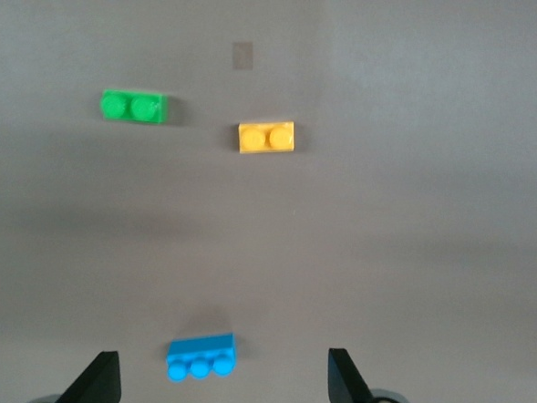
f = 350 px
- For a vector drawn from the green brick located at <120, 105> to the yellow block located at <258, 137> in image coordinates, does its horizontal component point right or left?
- right
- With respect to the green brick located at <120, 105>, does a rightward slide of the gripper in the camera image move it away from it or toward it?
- away from it
